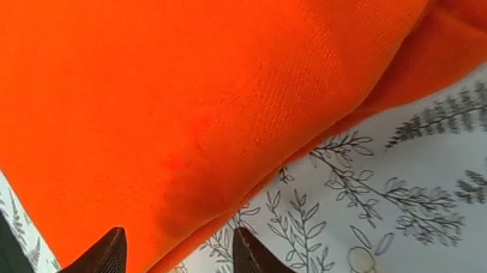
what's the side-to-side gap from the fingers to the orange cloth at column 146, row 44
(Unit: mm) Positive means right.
-11
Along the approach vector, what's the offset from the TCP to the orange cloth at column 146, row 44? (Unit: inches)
2
